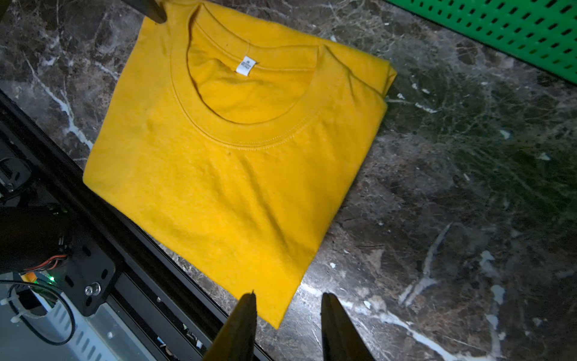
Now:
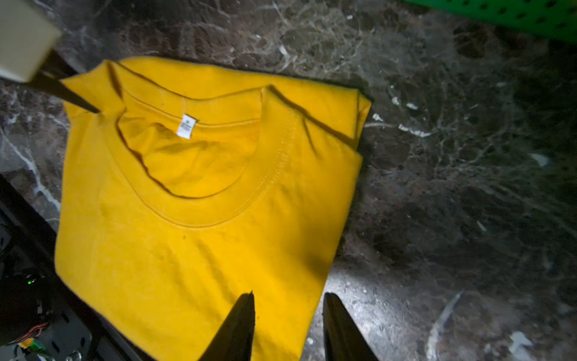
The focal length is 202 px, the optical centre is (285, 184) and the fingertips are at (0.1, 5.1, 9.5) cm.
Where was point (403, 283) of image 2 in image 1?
[410, 217]
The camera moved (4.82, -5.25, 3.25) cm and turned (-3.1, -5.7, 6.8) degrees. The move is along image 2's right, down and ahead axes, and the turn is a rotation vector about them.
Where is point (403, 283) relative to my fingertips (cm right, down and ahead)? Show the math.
Same point in image 1: (410, 217)
Lens distortion: small
Without the rotation = (410, 217) rotated by (3.1, 5.7, -6.8) degrees = (442, 191)
Disparity in y = 191 - 283 = -92 px
Pixels from centre = 191 - 184 = 7 px
Depth = (focal length × move down - pixels from centre × move ahead) / disparity = (202 × (-5.25) - 7 × 3.25) / (-92) = (-1060.5 - 22.75) / (-92) = -1083.25 / (-92) = 11.8 cm
Right of the camera ≈ 7.0 cm
Down from the camera ≈ 5.3 cm
Offset = (right, down, depth) - fingertips = (7.0, 5.3, 11.8) - (0.1, 5.1, 9.5) = (6.9, 0.2, 2.3) cm
Between the fingers? no
